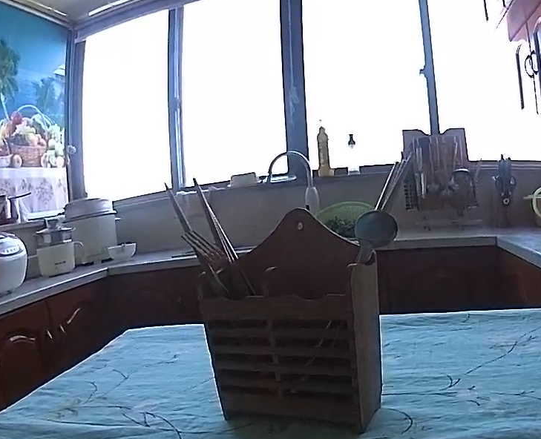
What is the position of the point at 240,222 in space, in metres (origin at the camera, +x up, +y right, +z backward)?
(-0.009, -0.132, -1.997)

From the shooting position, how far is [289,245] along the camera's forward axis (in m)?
0.41

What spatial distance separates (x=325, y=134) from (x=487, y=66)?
2.709 ft

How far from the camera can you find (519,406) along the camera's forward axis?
31.1 centimetres

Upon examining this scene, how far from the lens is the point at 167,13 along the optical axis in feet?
7.33

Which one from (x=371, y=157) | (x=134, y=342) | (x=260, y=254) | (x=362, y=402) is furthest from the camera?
(x=371, y=157)

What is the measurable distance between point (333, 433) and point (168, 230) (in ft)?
6.08

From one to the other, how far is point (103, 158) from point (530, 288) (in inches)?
84.96

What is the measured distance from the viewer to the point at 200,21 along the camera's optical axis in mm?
2197

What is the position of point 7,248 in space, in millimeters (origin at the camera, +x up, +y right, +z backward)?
(-37, -821, -1253)

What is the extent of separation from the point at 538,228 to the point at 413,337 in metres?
1.13

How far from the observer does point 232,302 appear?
1.220ft

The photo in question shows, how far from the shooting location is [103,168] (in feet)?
7.81

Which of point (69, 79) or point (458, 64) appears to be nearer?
point (458, 64)

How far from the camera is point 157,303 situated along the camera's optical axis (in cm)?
157.5

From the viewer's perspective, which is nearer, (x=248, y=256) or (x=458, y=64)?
(x=248, y=256)

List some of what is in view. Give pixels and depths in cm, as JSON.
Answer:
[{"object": "wooden utensil holder", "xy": [295, 342], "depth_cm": 34.7}]

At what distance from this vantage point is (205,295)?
0.39 meters
